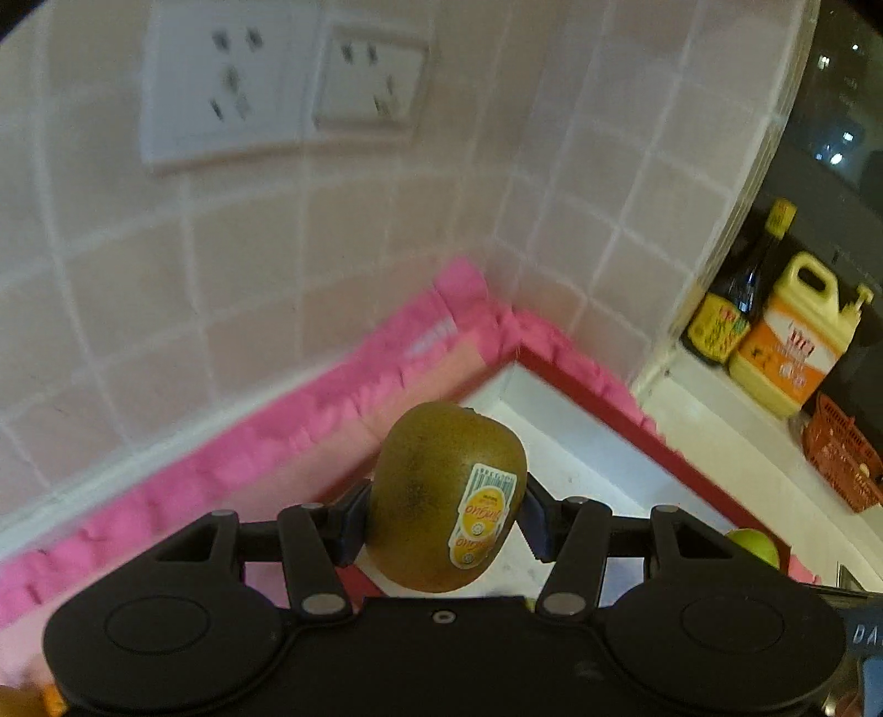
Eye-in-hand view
To fit around the green fruit seen at (448,486), the fingers should spread 4.3 cm.
Out of the green fruit seen at (448,486) and the pink cloth seen at (387,374), closest to the camera is the green fruit.
